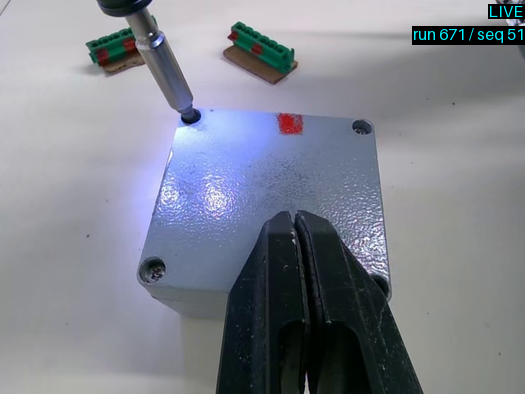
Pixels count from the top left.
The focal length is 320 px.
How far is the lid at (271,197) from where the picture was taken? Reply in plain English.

The depth is 10.5 cm.

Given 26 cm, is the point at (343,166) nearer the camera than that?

Yes.

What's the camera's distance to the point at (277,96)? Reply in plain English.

It's 19.6 cm away.

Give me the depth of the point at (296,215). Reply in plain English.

Estimated at 10.0 cm.

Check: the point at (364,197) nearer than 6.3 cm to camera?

No.

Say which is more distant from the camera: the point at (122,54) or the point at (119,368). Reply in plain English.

It would be the point at (122,54).

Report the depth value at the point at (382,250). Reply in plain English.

About 9.5 cm.

